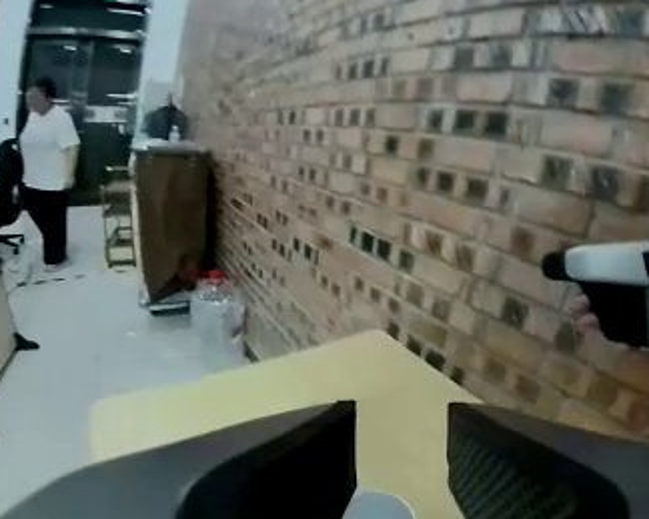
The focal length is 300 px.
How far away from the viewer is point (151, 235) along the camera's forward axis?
1689mm

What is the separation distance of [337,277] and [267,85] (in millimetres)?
900

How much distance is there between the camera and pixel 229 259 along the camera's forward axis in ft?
6.02

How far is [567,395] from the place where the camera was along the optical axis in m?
0.36

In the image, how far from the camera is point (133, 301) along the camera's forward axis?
2.13m

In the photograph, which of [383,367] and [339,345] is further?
[339,345]

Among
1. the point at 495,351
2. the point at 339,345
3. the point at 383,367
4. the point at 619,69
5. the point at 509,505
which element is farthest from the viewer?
the point at 339,345

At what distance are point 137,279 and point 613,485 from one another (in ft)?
9.60

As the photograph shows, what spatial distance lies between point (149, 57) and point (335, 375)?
5.57 metres

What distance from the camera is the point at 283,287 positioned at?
1.21 meters

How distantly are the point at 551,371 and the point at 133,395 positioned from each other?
2.263 ft

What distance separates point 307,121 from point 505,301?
0.81 m

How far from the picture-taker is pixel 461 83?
0.47 metres

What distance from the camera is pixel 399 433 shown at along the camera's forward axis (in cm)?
43.5

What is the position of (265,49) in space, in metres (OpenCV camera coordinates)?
(-0.301, -0.927, 1.219)

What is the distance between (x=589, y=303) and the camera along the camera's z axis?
0.634 feet

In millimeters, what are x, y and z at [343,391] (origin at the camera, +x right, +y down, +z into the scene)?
(28, 240, 526)

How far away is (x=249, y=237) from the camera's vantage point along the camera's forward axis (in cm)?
148.7

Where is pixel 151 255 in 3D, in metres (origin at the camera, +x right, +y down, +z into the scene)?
(-1.013, -0.022, 1.731)

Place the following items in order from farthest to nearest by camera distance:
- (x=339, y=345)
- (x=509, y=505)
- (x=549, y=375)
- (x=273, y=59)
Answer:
(x=273, y=59) → (x=339, y=345) → (x=549, y=375) → (x=509, y=505)

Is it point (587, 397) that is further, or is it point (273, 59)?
point (273, 59)

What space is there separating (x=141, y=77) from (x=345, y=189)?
514.8cm
